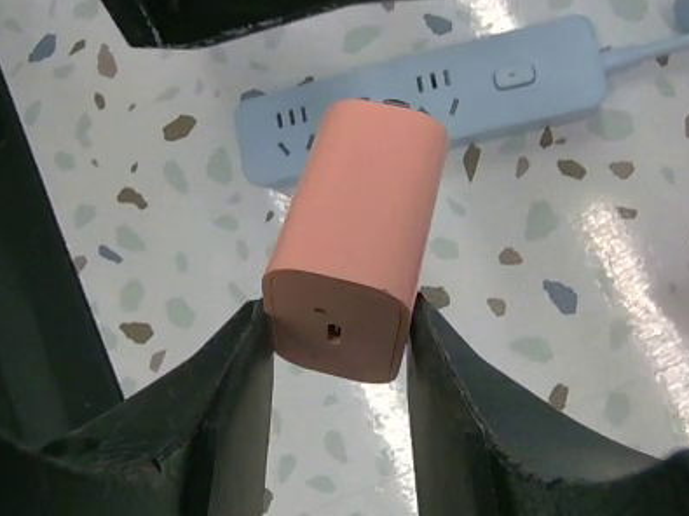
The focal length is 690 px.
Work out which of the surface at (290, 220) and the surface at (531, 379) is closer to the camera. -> the surface at (290, 220)
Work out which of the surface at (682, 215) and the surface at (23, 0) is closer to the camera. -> the surface at (682, 215)
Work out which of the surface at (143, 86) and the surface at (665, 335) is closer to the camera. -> the surface at (665, 335)
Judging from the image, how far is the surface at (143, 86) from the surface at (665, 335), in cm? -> 29.9 cm
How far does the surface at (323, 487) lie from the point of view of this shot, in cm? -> 35.0 cm
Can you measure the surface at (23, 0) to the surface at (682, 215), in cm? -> 38.2 cm
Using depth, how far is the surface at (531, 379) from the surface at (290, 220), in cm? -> 23.5 cm
